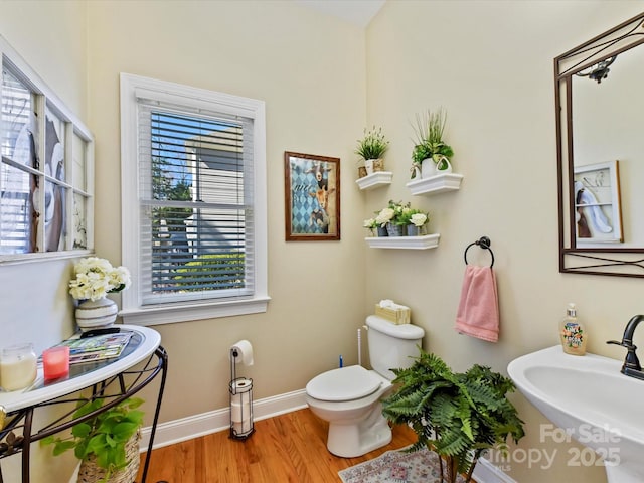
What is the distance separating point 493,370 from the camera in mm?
1517

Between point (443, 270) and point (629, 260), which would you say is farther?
point (443, 270)

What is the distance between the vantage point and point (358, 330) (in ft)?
8.02

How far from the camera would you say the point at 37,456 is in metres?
1.13

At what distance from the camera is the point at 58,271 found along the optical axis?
4.26 ft

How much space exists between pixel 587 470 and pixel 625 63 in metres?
1.52

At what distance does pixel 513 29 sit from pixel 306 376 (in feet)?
8.09

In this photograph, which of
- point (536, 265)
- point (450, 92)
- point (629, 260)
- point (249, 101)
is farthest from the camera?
point (249, 101)

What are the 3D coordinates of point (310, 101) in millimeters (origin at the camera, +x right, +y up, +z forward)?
(-91, 1104, 2328)

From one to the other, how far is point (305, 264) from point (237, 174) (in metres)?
0.83

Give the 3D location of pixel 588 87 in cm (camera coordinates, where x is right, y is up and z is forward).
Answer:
(104, 60, 115)

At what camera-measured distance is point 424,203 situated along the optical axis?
193 cm

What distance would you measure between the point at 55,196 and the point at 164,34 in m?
1.31

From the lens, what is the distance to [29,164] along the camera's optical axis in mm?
1054

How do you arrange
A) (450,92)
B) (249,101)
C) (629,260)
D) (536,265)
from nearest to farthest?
(629,260) < (536,265) < (450,92) < (249,101)

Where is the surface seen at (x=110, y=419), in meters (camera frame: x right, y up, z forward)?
(-0.89, -0.75, 1.24)

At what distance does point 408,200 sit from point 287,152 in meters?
0.96

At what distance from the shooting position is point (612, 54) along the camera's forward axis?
1079mm

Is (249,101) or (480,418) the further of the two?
(249,101)

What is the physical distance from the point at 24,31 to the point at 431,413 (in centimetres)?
207

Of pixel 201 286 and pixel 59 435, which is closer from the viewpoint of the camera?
pixel 59 435

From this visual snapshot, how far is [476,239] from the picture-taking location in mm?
1597

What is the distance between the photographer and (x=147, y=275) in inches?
73.4
